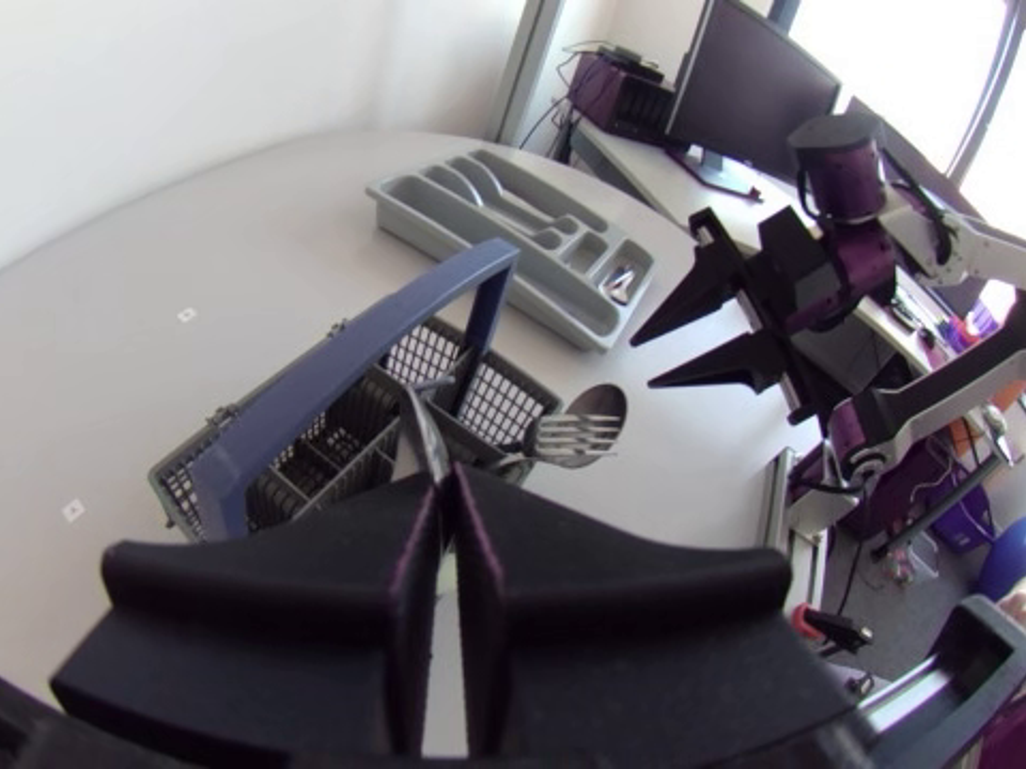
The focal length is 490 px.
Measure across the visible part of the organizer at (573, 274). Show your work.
Physical size ≈ 34.9 cm
Edge pixels: (411, 173), (633, 307)
Apparent size = √((633 - 411)² + (307 - 173)²) = 259 px
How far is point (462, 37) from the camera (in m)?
1.011
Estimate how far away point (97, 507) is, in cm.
29.2
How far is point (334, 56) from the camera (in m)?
0.744
